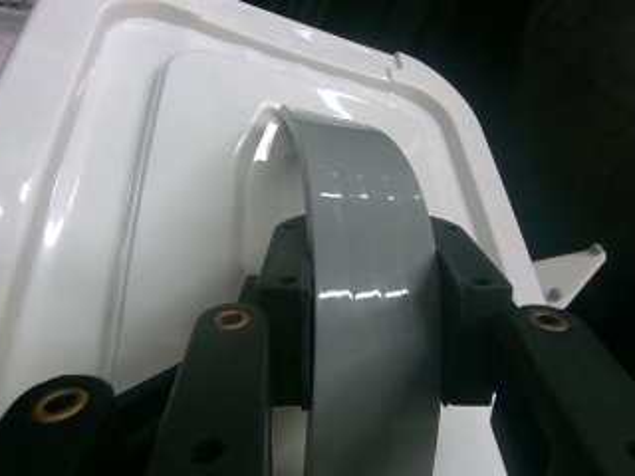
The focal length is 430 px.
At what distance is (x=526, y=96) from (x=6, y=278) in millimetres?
1165

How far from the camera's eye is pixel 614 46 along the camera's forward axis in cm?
90.5

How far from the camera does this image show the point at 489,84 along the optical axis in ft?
3.528

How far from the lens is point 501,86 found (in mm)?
1061

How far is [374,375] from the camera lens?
0.251ft

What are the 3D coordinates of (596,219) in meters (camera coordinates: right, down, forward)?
(0.689, -0.047, 1.046)

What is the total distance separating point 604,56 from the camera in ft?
3.022

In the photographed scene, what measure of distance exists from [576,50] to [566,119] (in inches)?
6.03

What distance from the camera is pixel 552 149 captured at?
1051 mm

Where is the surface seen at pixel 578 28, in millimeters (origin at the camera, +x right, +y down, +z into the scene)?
(573, -460, 928)

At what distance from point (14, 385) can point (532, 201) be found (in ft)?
3.993

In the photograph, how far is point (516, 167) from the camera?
1.113 m

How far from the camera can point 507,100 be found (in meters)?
1.066

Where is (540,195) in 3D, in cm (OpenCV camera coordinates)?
(58.1, -11.1, 110.7)

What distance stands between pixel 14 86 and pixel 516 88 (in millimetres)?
1133

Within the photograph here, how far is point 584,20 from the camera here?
3.009ft
